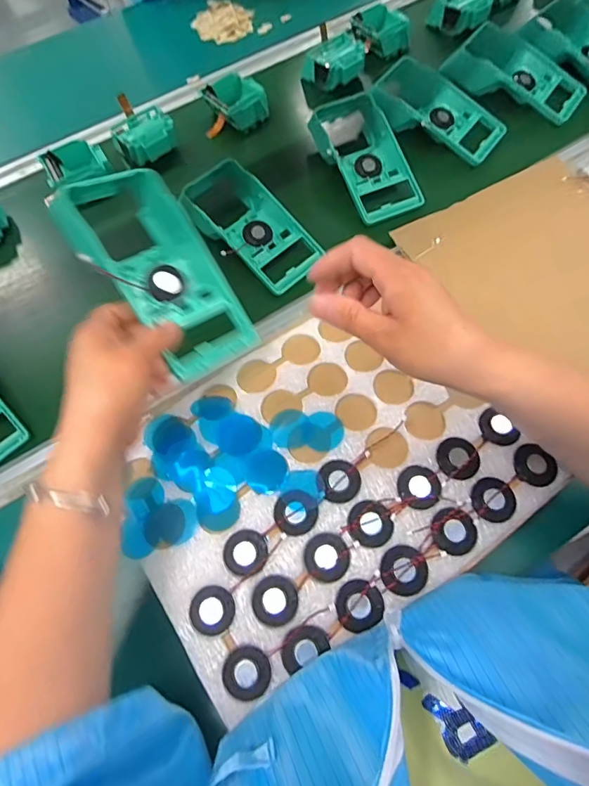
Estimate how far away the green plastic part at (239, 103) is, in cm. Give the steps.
Edge pixels: (219, 78), (257, 127)
Actual span ≈ 8.8 cm
Span in pixels = sqrt((257 - 219)^2 + (127 - 78)^2) = 62 px
Focal length ≈ 450 px
Depth = focal length * actual span / span in pixels = 450 * 8.8 / 62 = 63.9 cm
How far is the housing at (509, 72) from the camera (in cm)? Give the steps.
Edge pixels: (463, 43), (568, 119)
Actual span ≈ 17.6 cm
Span in pixels = sqrt((568 - 463)^2 + (119 - 43)^2) = 130 px
Depth = focal length * actual span / span in pixels = 450 * 17.6 / 130 = 60.9 cm
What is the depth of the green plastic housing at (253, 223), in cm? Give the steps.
Edge pixels: (199, 176), (304, 279)
Actual span ≈ 17.1 cm
Span in pixels = sqrt((304 - 199)^2 + (279 - 176)^2) = 147 px
Depth = focal length * actual span / span in pixels = 450 * 17.1 / 147 = 52.3 cm
